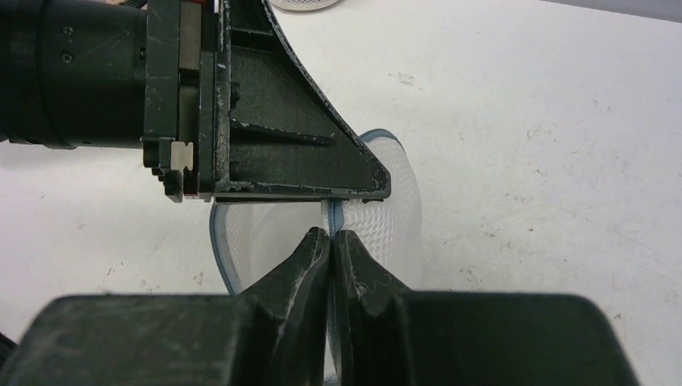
Distance of point <295, 77> from the lens?
I'd say 5.6 inches.
Which of point <199, 51> or point <450, 18> is the shorter distance from the camera?
Point <199, 51> is closer to the camera.
Point <262, 100> is how far from the camera?
Looks like 5.4 inches.
For point <222, 43> and point <374, 301>, whose distance to the camera is larger?
Point <222, 43> is farther.
